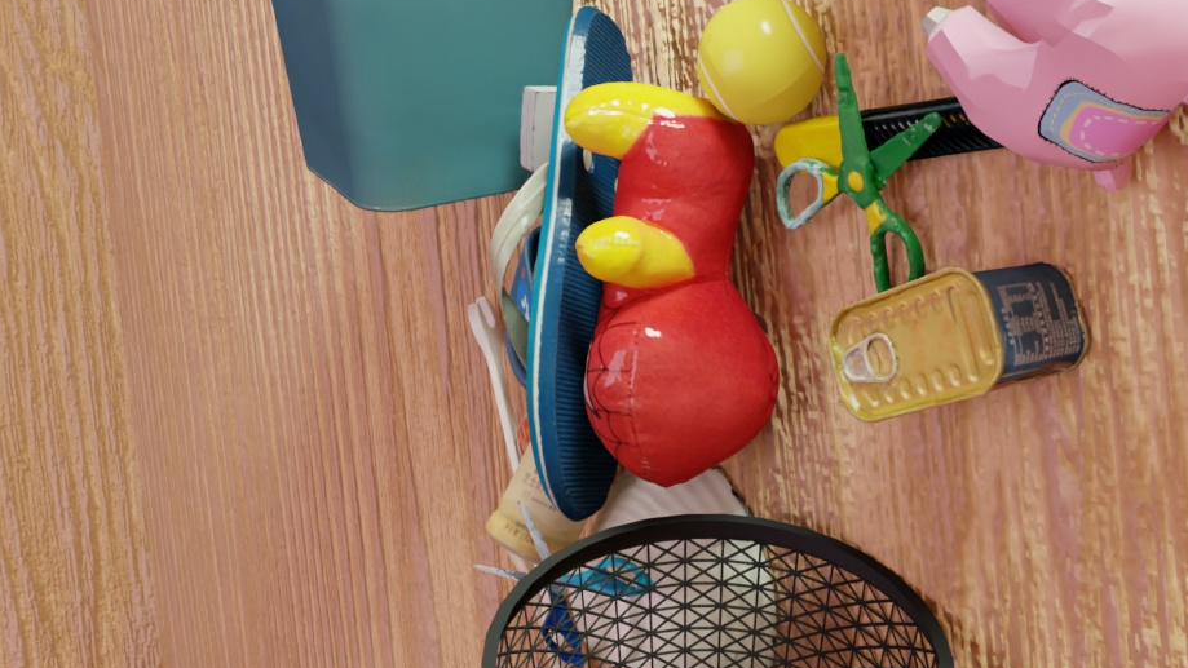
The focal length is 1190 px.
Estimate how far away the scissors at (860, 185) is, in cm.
57.4
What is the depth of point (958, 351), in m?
0.49
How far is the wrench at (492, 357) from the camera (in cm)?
88.8
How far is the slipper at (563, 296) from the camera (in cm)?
67.5
